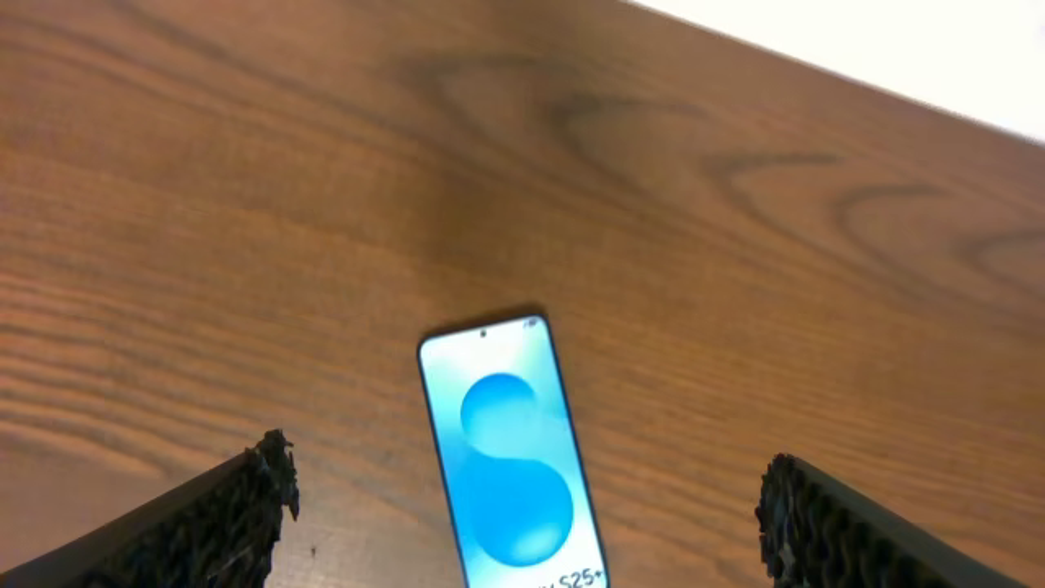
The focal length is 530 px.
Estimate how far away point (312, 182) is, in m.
0.297
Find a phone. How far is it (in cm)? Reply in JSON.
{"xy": [498, 409], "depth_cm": 28.9}
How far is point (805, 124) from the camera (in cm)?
36.3
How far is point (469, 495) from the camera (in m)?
0.280
